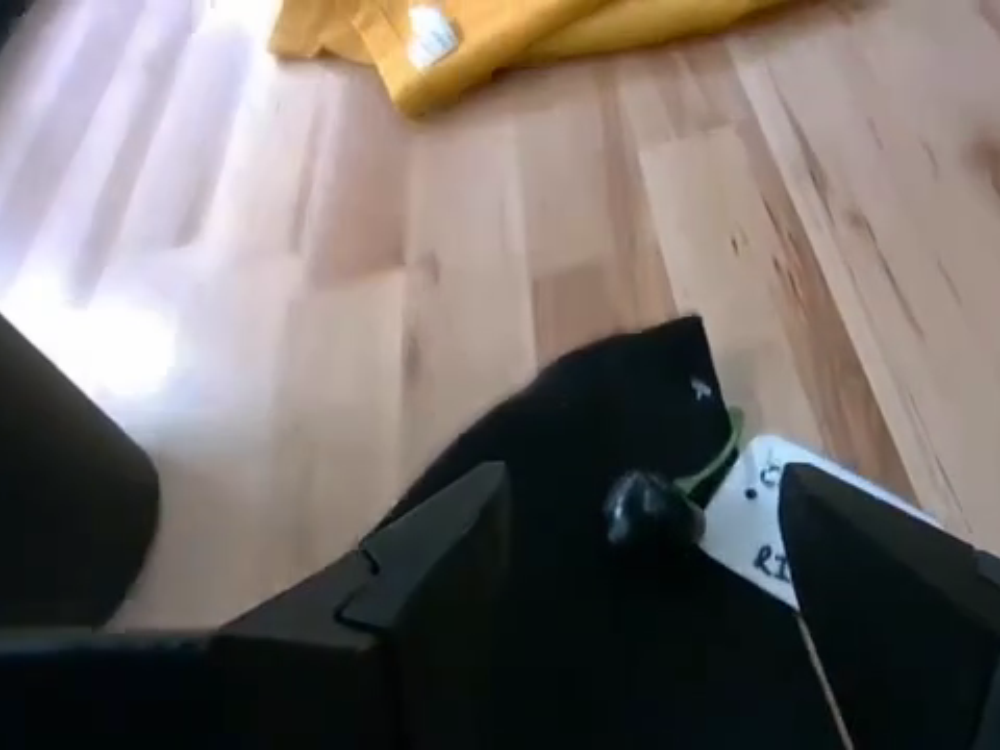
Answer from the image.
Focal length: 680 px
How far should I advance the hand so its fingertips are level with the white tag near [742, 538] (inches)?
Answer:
1.6
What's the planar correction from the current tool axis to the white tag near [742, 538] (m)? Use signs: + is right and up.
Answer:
(+0.024, -0.034)
